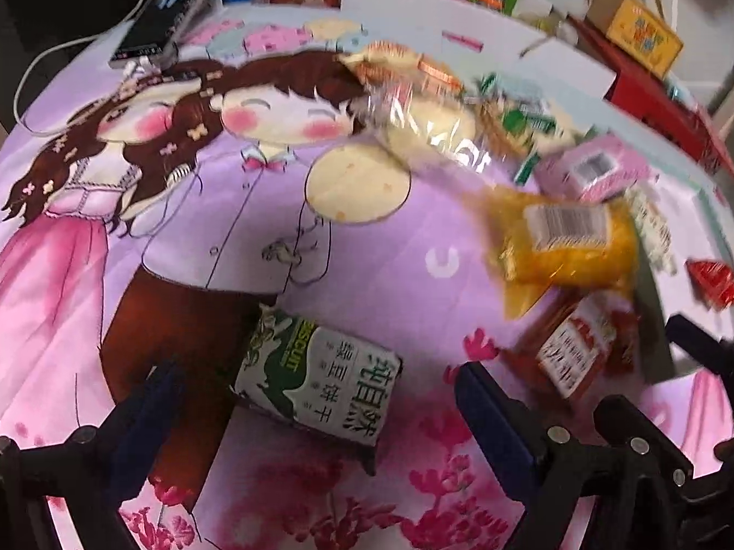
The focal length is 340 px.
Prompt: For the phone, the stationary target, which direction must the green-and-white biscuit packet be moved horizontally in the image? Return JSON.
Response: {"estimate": "left"}

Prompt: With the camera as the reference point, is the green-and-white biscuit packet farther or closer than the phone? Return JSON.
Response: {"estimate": "closer"}

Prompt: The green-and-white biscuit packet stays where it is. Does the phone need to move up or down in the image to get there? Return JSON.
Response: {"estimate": "down"}

